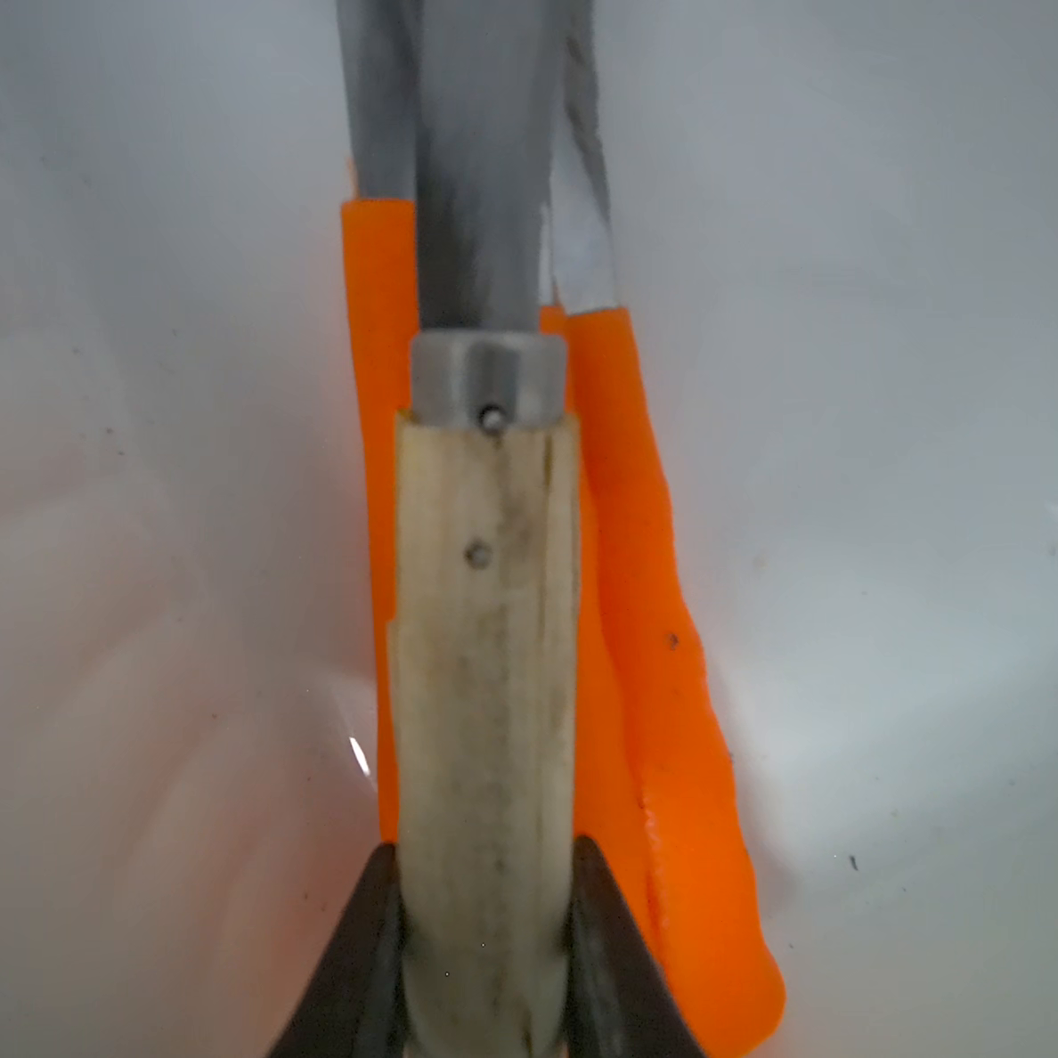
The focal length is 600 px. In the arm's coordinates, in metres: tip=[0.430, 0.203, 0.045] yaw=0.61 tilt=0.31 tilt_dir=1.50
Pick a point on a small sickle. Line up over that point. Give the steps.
Small sickle: pixel (483, 646)
Spot straight below the gripper: (487, 875)
Offset right in the image ≈ -0.006 m
Offset up in the image ≈ 0.046 m
Image right, in the arm's axes = (cos(yaw), sin(yaw)) = (cos(0.61), sin(0.61)) = (0.820, 0.573)
Image up, in the arm's axes = (-sin(yaw), cos(yaw)) = (-0.573, 0.820)
Move = offset right * image right + offset up * image up = -0.006 * (0.820, 0.573) + 0.046 * (-0.573, 0.820) = (-0.031, 0.034) m
New position = tip + move = (0.430, 0.203) + (-0.031, 0.034) = (0.399, 0.237) m
Distance to move = sqrt((-0.031)^2 + 0.034^2) = 0.046 m
Lined up before the move (within 0.02 m)? 0.046 >= 0.02, so no
